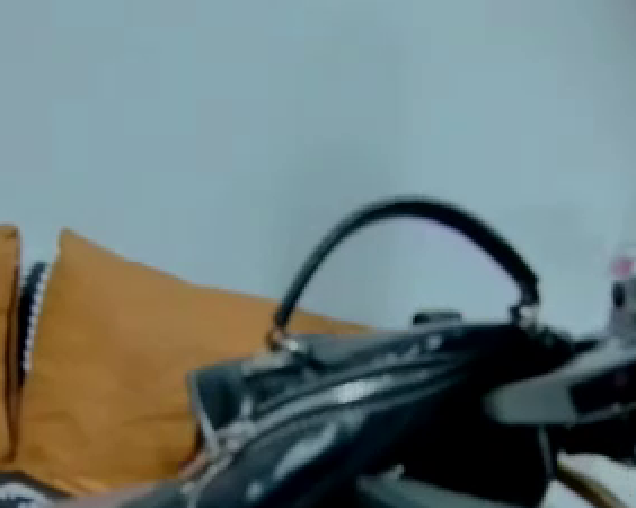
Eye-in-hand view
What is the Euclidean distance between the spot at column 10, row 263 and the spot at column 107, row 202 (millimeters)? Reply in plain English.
The spot at column 107, row 202 lies at a distance from the spot at column 10, row 263 of about 180 mm.

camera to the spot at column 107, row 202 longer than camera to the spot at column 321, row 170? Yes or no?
no

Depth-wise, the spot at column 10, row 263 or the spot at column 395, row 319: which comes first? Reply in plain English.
Between the spot at column 10, row 263 and the spot at column 395, row 319, the one that comes first in depth is the spot at column 10, row 263.

